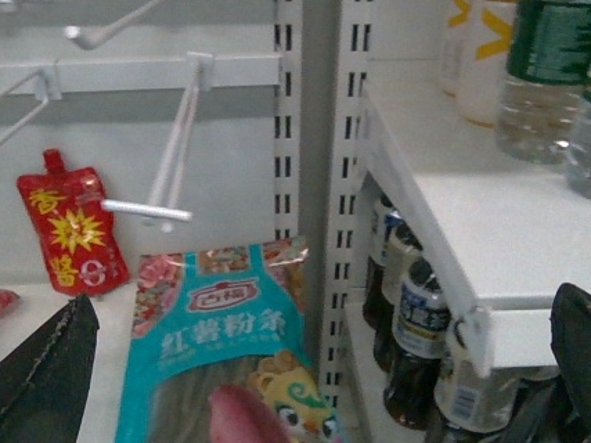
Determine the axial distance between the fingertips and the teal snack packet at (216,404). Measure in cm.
~23.0 centimeters
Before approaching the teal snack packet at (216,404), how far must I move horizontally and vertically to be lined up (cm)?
5.1 centimeters to the left, 30.7 centimeters down
